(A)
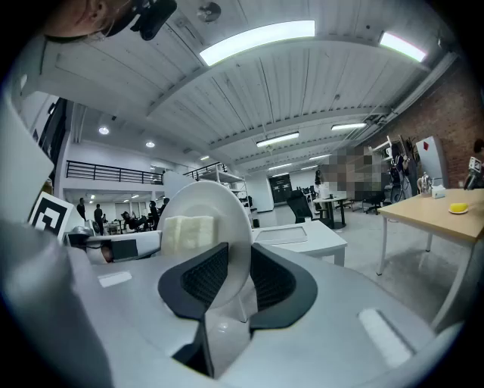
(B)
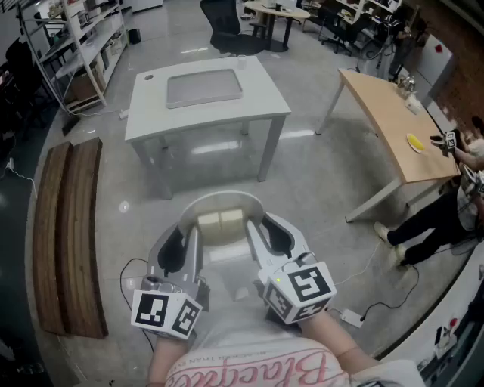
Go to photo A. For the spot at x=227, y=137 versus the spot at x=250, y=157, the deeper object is the spot at x=250, y=157.
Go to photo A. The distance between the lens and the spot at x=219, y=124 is 221cm.
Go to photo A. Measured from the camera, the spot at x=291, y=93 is 151cm away.
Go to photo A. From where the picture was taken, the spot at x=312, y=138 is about 333cm away.
